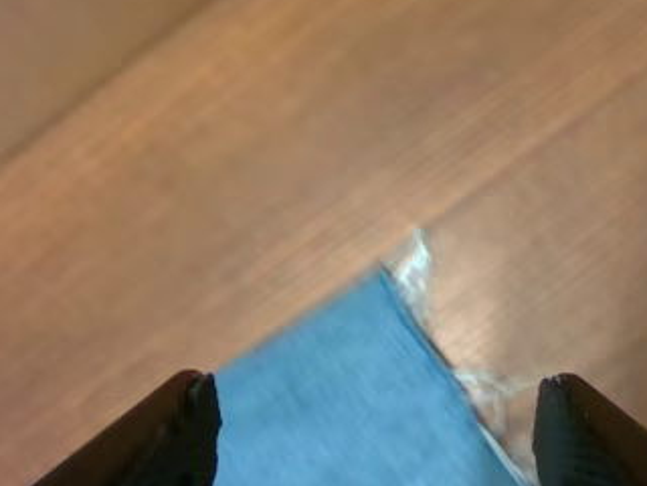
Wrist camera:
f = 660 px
> Say whether I should move up or down, in my camera's view, to point at the denim at (354, 448). Tell me briefly.
Down, in the image.
> How far must the end effector move forward until its tips are level with the denim at (354, 448) (cm)? Tell me briefly.
The denim at (354, 448): 13 centimetres.
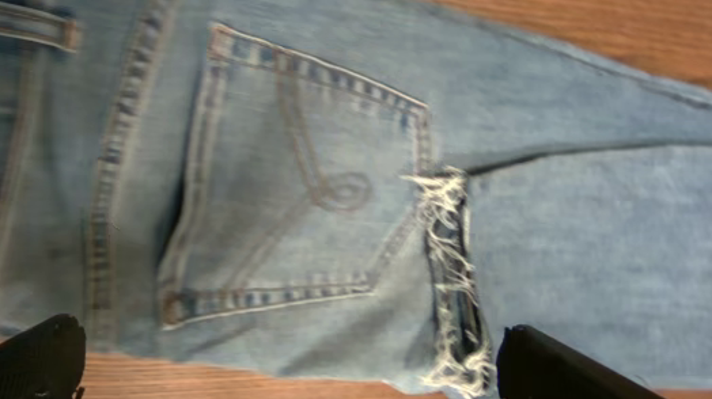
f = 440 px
> How far must the end effector move forward until its tips are level with the back pocket at (310, 137) (cm)? Tell me briefly.
The back pocket at (310, 137): 16 centimetres.
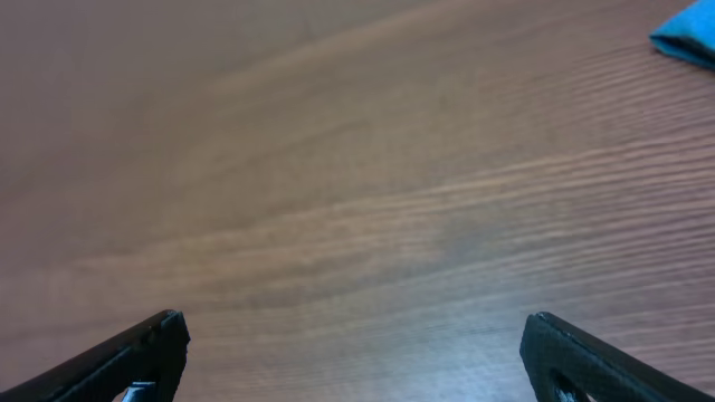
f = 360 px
> How far must the end effector move forward until its tips are level with the sky-blue cloth at (684, 38) (cm)? Tell me briefly.
The sky-blue cloth at (684, 38): 25 centimetres.
